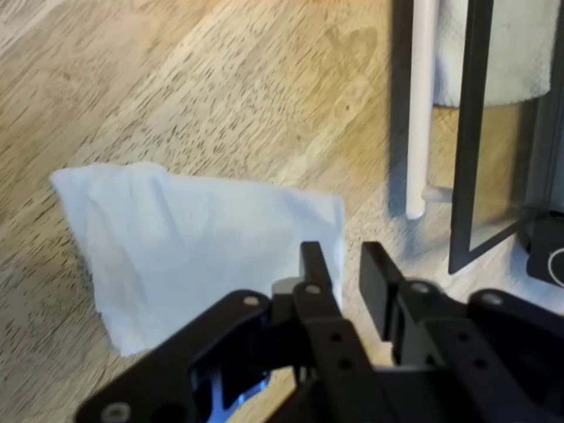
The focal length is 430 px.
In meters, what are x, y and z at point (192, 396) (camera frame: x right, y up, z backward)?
(-0.019, -0.039, -0.090)

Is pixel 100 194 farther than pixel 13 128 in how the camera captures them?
Yes

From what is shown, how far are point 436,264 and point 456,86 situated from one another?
174 millimetres

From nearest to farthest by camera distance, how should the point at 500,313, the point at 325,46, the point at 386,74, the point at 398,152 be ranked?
the point at 500,313 < the point at 325,46 < the point at 386,74 < the point at 398,152

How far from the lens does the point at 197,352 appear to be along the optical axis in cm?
9.8

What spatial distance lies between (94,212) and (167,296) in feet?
0.239

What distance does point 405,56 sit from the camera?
0.348 m

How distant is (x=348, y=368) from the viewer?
0.288ft

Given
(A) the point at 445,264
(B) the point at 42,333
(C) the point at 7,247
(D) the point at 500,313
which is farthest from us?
(A) the point at 445,264

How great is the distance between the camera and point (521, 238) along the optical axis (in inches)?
19.57

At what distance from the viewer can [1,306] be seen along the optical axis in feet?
0.814

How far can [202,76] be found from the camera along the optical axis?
0.271 m

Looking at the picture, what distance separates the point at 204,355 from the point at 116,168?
0.626 ft

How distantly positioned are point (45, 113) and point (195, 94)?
3.44 inches

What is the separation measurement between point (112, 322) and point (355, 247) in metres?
0.206

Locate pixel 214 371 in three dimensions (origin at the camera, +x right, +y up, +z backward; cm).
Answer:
(-1.6, -3.8, -10.0)

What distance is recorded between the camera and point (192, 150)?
28.1 cm

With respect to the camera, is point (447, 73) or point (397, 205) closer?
point (447, 73)

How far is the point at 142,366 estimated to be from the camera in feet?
0.306

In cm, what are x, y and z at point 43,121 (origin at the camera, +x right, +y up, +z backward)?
(-13.2, 5.0, -23.4)

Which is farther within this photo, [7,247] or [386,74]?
[386,74]

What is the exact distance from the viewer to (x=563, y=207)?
427 millimetres
